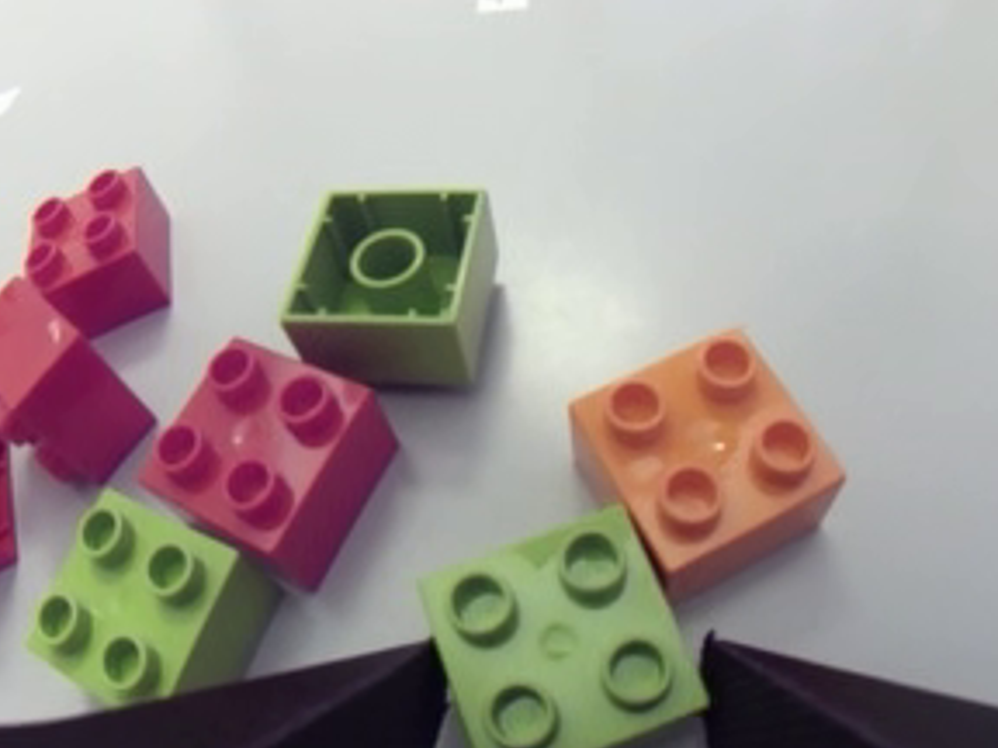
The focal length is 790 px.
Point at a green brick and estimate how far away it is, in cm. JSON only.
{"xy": [576, 680], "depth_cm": 10.6}
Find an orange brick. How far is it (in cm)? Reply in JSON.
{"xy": [698, 444], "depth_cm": 11.6}
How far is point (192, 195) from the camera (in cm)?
17.7
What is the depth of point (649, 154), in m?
0.172
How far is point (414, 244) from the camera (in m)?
0.134
